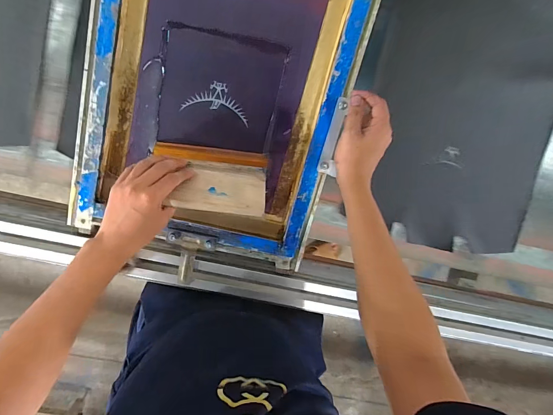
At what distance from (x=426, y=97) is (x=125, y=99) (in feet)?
2.099

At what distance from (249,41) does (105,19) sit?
0.206 m

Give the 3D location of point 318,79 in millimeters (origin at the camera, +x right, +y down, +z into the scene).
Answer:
(65, -202, 510)

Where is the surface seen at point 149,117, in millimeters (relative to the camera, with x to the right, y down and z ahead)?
(-204, -145, 497)

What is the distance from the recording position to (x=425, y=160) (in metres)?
0.760

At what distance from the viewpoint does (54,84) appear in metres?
0.494

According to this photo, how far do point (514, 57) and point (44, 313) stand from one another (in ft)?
2.849

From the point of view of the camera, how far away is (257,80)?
1.648 feet

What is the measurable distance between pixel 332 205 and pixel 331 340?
1110 mm

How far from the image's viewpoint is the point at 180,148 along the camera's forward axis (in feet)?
1.690

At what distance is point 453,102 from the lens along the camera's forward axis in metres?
0.716

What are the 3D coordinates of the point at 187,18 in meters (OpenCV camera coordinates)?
(-0.133, -0.281, 0.465)

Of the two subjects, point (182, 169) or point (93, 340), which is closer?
point (182, 169)

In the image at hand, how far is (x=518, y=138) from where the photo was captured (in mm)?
633

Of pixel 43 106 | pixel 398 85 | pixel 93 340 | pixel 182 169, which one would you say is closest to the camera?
pixel 182 169

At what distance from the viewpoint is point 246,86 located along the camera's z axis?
0.503 metres

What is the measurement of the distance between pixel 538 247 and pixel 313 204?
45.7 cm

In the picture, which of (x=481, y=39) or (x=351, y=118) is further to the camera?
(x=481, y=39)

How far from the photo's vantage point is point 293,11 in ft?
1.551

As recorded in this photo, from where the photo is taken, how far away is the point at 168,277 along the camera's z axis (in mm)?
532

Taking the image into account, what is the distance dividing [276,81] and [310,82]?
5.4 cm

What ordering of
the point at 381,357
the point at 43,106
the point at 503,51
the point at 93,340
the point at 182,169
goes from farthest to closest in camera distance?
1. the point at 93,340
2. the point at 503,51
3. the point at 43,106
4. the point at 182,169
5. the point at 381,357
